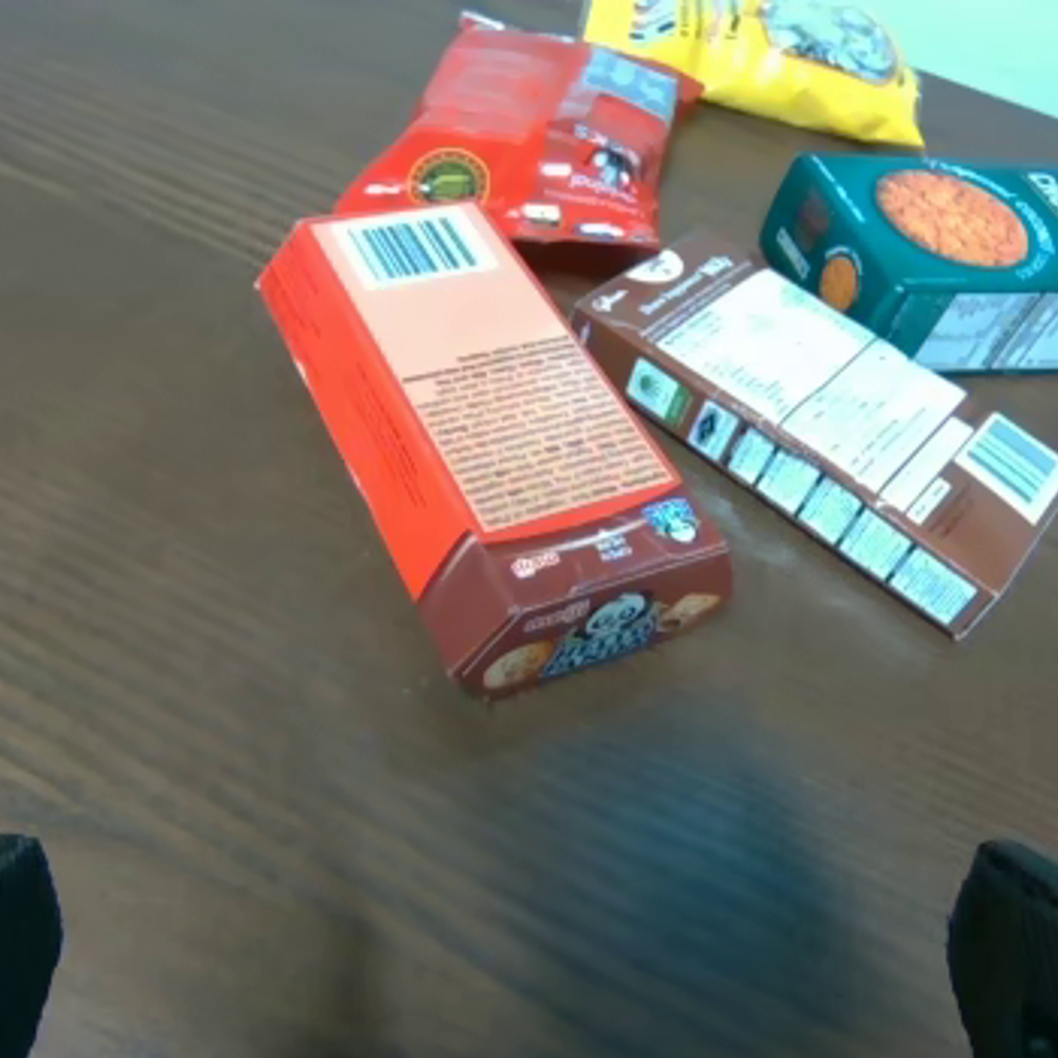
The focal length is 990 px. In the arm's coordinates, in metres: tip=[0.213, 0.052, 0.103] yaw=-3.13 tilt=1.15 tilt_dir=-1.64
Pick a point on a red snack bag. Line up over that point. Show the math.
Red snack bag: pixel (539, 131)
Where the gripper would land: below the picture
Gap right in the picture ≈ 0.030 m
Gap up in the picture ≈ 0.307 m
Picture right, in the arm's axes = (cos(yaw), sin(yaw)) = (cos(-3.13), sin(-3.13)) = (-1.000, -0.012)
Picture up, in the arm's axes = (-sin(yaw), cos(yaw)) = (0.012, -1.000)
Move = gap right × picture right + gap up × picture up = 0.030 × (-1.000, -0.012) + 0.307 × (0.012, -1.000) = (-0.026, -0.307) m
New position = tip + move = (0.213, 0.052) + (-0.026, -0.307) = (0.187, -0.255) m
Distance to move = √((-0.026)² + (-0.307)²) = 0.308 m
Lined up before moving (within 0.02 m)? 0.308 ≥ 0.02, so no
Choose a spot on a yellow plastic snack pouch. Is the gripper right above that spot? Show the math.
Yellow plastic snack pouch: pixel (796, 61)
Where the gripper would land: below the picture
Gap right in the picture ≈ 0.148 m
Gap up in the picture ≈ 0.407 m
Picture right, in the arm's axes = (cos(yaw), sin(yaw)) = (cos(-3.13), sin(-3.13)) = (-1.000, -0.012)
Picture up, in the arm's axes = (-sin(yaw), cos(yaw)) = (0.012, -1.000)
Move = gap right × picture right + gap up × picture up = 0.148 × (-1.000, -0.012) + 0.407 × (0.012, -1.000) = (-0.143, -0.409) m
New position = tip + move = (0.213, 0.052) + (-0.143, -0.409) = (0.070, -0.357) m
Distance to move = √((-0.143)² + (-0.409)²) = 0.433 m
Lined up (within 0.02 m)? 0.433 ≥ 0.02, so no
